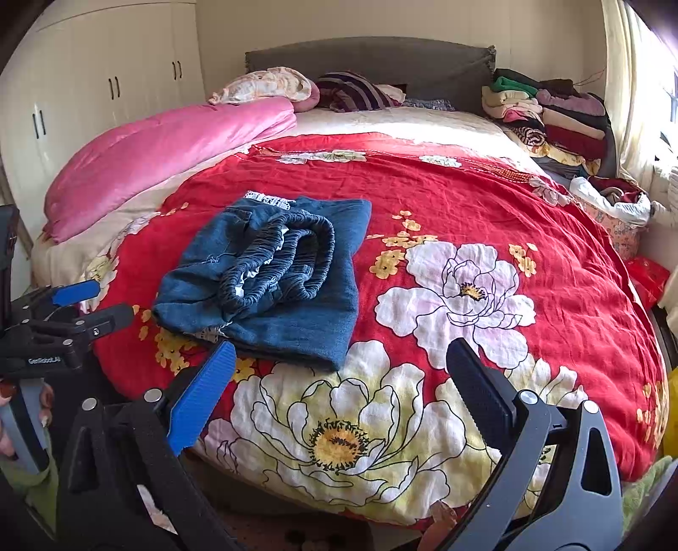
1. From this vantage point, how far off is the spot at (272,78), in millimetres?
1071 mm.
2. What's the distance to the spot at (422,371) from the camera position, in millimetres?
183 mm.
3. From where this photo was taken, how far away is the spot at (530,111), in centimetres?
104.4 cm.
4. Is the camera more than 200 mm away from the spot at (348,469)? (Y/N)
N.
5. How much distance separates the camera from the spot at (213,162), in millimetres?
702 mm.
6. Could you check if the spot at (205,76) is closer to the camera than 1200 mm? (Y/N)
N.
